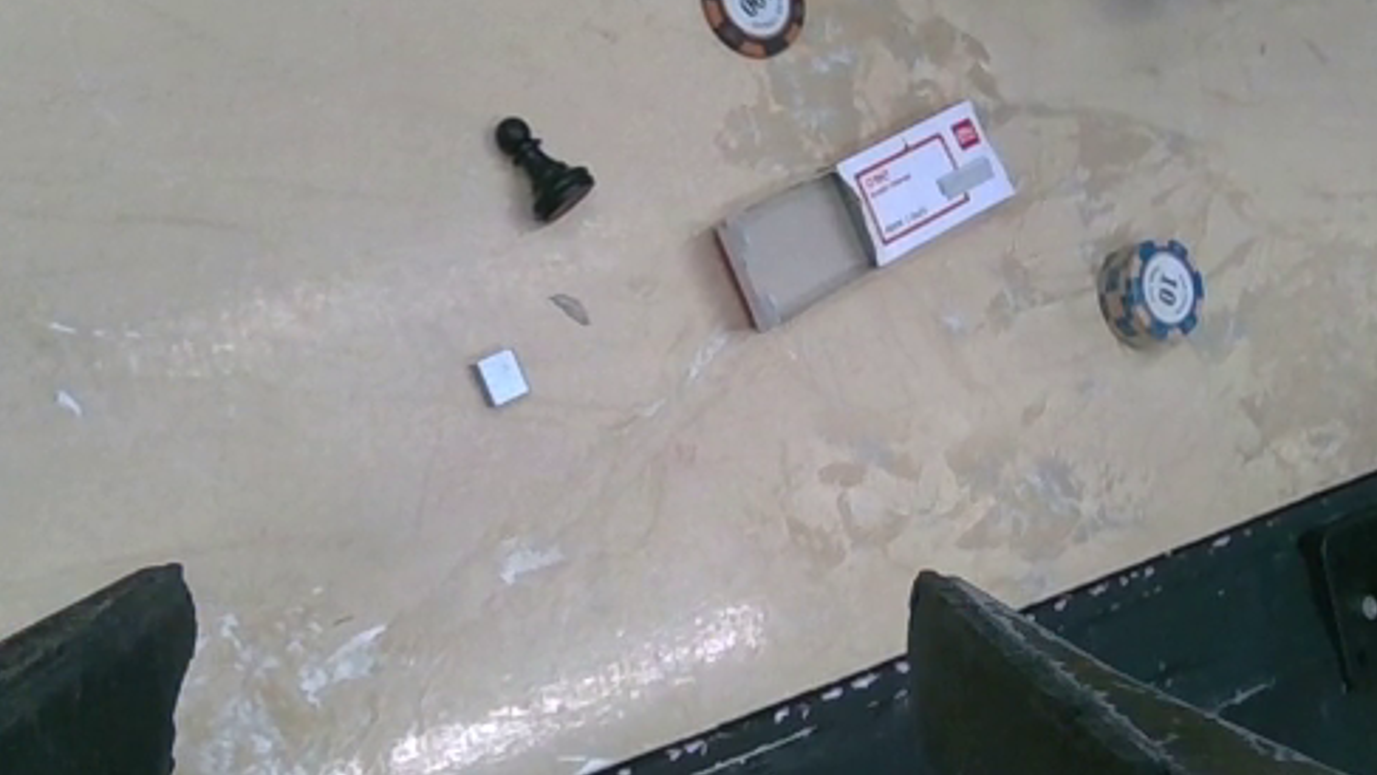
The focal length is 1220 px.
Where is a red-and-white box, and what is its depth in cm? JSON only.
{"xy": [928, 182], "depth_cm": 42.7}
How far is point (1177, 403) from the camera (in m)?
0.49
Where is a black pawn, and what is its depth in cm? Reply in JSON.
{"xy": [544, 173], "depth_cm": 36.6}
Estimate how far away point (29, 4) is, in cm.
32.1
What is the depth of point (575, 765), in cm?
36.9
